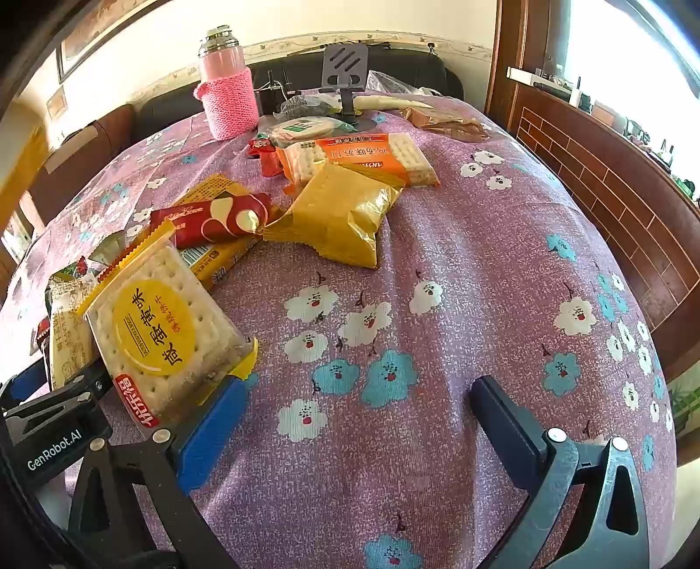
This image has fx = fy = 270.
The dark sofa seen at 393,70 lies at roughly 37 inches from the camera.
The estimated distance from the floral purple tablecloth seen at 437,262 to the point at 489,225 is 2 inches.
Relative to the camera, the point at 461,187 sits at a depth of 7 inches.
Looking at the point at 358,244 and the point at 267,442, the one further back is the point at 358,244.
The range from the camera to the floral purple tablecloth seen at 437,262 is 6 inches.
From where the picture was taken, the point at 453,359 is about 4 inches away.
Looking at the point at 506,196 and the point at 172,284, the camera sits closer to the point at 172,284.
